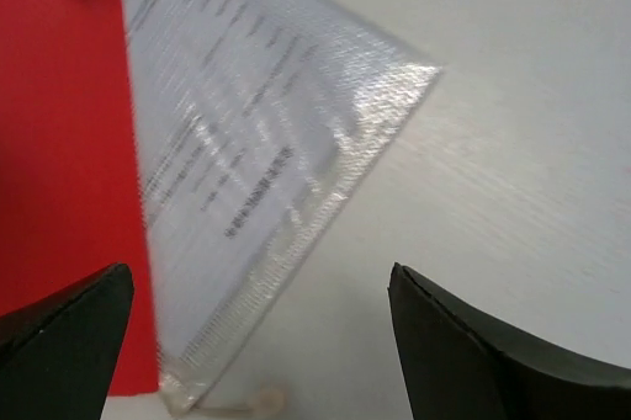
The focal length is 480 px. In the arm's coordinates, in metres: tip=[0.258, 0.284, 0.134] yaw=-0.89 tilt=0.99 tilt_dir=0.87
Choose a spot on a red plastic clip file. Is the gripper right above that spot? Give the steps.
Red plastic clip file: at (12, 196)
Where the gripper would land: (327, 268)
Gap right in the image ≈ -0.203 m
Gap up in the image ≈ 0.043 m
Image right, in the arm's axes = (cos(yaw), sin(yaw)) = (cos(-0.89), sin(-0.89)) = (0.629, -0.777)
Image up, in the arm's axes = (-sin(yaw), cos(yaw)) = (0.777, 0.629)
Move = gap right · image right + gap up · image up = -0.203 · (0.629, -0.777) + 0.043 · (0.777, 0.629) = (-0.094, 0.185) m
Goal = tip + move = (0.258, 0.284) + (-0.094, 0.185) = (0.164, 0.469) m
Length of the move = √((-0.094)² + 0.185²) = 0.208 m
Lined up (within 0.02 m)? 0.208 ≥ 0.02, so no
